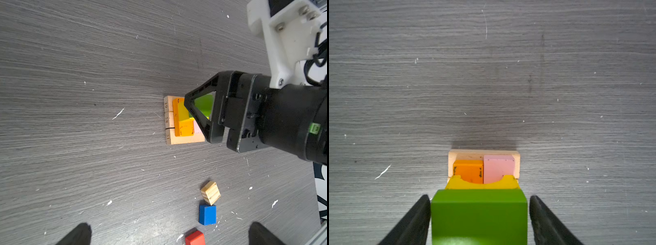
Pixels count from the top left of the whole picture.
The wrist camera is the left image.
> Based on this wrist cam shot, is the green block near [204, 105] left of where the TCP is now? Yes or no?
No.
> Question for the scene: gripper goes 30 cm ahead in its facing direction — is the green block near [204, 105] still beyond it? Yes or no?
No.
